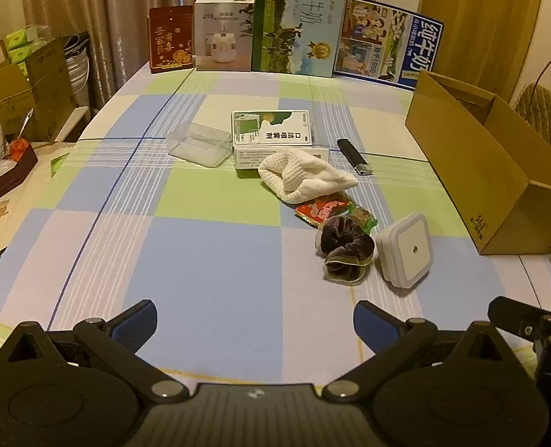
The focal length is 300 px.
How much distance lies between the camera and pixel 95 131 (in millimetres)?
453

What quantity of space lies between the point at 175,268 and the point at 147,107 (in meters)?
0.386

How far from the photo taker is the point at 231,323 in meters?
0.256

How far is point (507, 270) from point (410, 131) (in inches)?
13.21

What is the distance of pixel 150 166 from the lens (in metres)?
0.397

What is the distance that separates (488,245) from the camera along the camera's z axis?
12.93 inches

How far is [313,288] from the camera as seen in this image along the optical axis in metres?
0.290

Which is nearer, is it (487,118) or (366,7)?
(487,118)

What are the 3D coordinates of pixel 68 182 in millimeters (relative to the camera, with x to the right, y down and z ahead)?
(-299, -62, 360)

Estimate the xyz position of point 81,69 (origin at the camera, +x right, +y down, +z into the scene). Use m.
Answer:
(-0.976, -0.803, 1.148)

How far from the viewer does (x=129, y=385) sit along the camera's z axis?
0.058 metres

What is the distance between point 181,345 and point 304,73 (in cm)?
67.7

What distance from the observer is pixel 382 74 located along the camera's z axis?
0.709 metres

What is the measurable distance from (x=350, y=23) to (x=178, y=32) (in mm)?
418

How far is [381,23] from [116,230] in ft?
2.446

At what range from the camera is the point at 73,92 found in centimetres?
115.6

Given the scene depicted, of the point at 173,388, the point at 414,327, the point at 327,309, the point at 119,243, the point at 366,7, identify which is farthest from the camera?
the point at 366,7

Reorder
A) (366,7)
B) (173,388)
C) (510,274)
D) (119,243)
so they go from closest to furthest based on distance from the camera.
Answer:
(173,388) → (119,243) → (510,274) → (366,7)

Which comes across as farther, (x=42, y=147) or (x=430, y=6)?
(x=42, y=147)

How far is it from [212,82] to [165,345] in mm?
571

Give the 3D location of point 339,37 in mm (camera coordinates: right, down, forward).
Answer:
(161, -451, 616)

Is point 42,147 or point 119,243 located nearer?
point 119,243

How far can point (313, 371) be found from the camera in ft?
0.762
